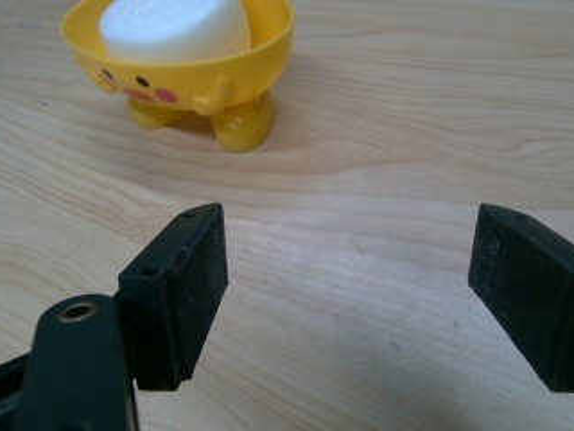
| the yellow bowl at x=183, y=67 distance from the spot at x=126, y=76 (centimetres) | 3.1 |
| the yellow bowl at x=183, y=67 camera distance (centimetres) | 15.7 |
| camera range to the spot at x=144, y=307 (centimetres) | 7.1 |
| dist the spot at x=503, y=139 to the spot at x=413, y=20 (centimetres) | 11.3 |
